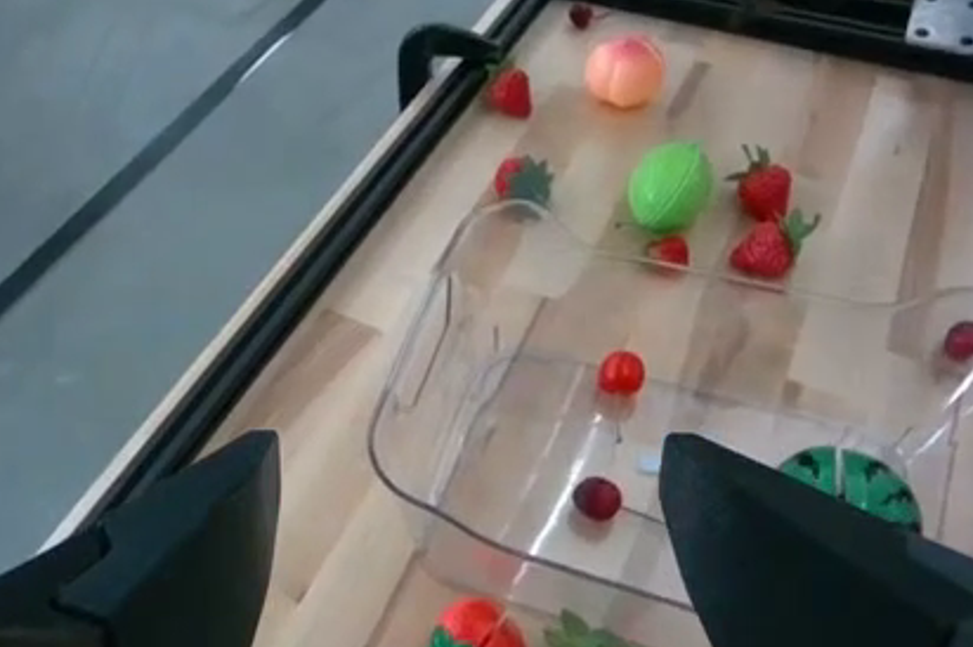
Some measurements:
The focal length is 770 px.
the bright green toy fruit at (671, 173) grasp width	5 centimeters
